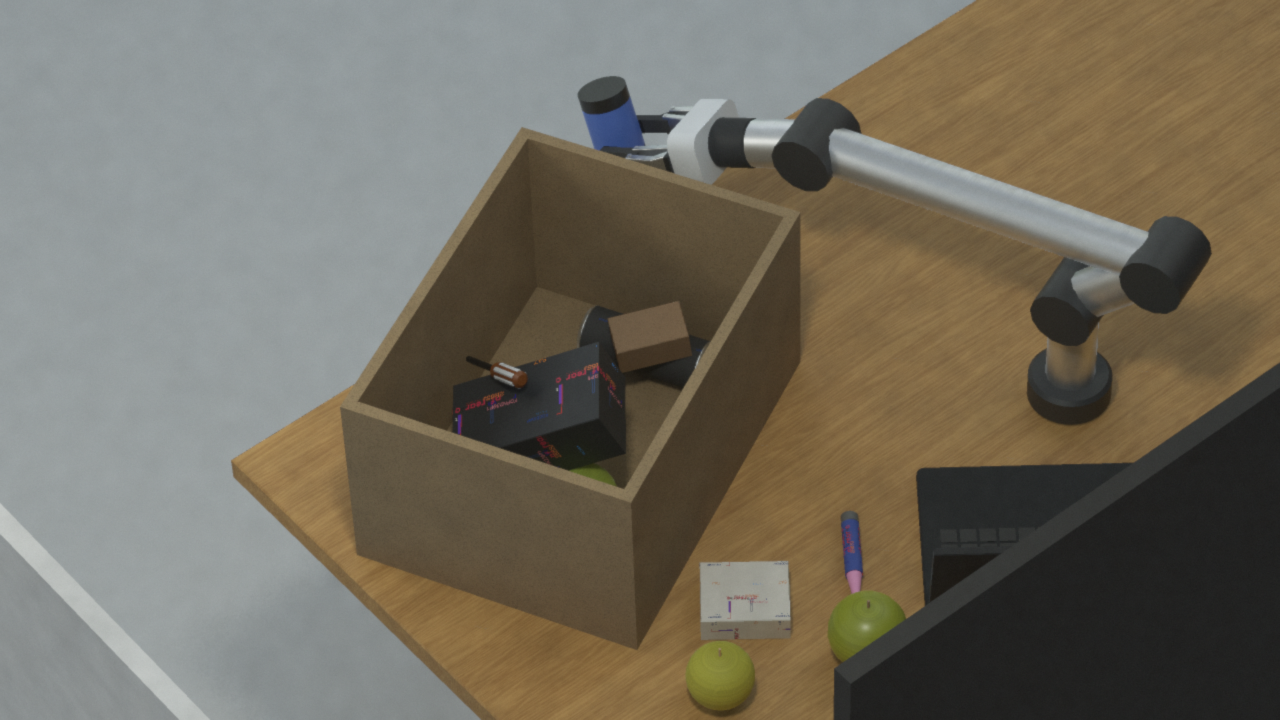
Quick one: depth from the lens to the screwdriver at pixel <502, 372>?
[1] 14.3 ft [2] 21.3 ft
1
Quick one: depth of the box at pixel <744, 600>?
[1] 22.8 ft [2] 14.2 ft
2
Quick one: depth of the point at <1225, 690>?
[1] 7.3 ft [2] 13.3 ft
2
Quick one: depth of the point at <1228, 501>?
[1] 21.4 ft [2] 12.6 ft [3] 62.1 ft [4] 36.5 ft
2
